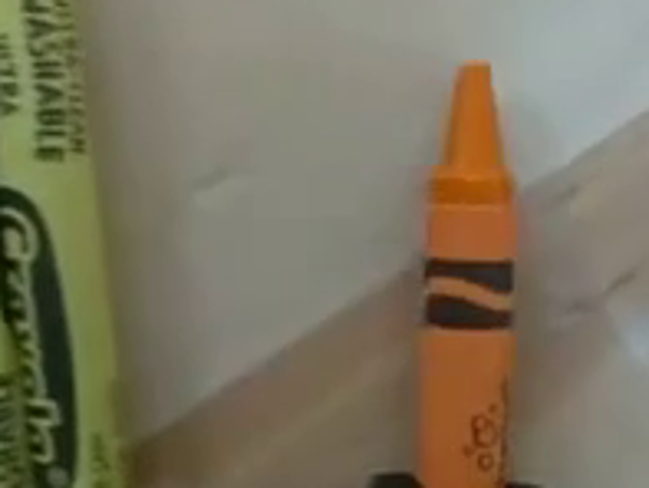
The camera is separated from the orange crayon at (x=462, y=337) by 93 mm.
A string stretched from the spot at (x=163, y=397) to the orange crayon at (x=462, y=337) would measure 29 mm.
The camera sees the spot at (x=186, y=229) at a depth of 100 mm.
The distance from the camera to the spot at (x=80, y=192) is 94 mm.
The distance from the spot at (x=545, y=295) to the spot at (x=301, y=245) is 24 mm.
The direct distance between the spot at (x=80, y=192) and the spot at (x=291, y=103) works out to 20 mm.
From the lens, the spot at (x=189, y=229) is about 100 mm away.
